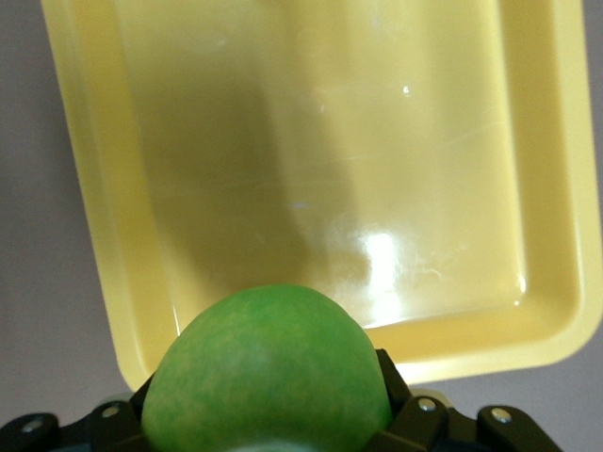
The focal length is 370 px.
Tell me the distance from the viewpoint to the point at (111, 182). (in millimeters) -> It's 182 mm away.
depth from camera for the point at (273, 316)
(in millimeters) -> 114 mm.
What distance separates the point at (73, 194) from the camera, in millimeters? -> Depth: 220 mm.
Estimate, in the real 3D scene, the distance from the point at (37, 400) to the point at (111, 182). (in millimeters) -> The distance is about 160 mm.
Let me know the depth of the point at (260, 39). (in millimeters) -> I'd say 208 mm.
